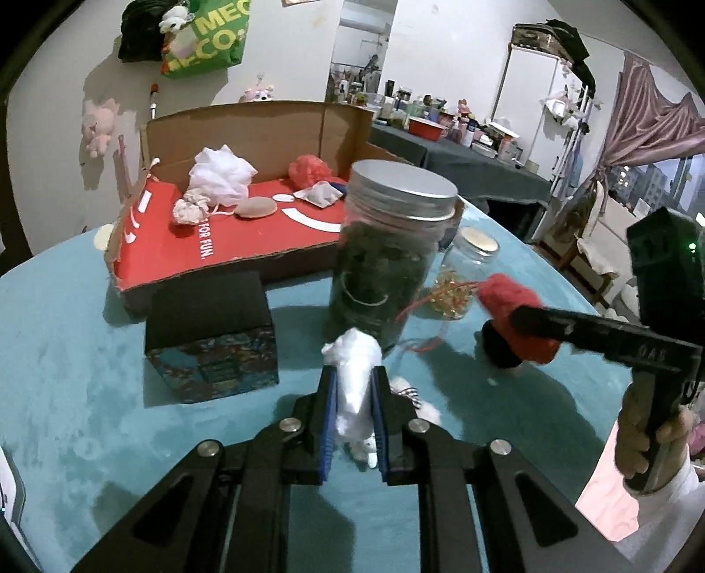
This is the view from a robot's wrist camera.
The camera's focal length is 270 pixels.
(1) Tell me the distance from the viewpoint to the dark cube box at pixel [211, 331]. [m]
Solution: 0.111 m or so.
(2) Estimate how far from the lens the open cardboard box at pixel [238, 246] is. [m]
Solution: About 0.256 m from the camera.
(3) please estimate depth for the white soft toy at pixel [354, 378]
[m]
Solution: About 0.111 m.
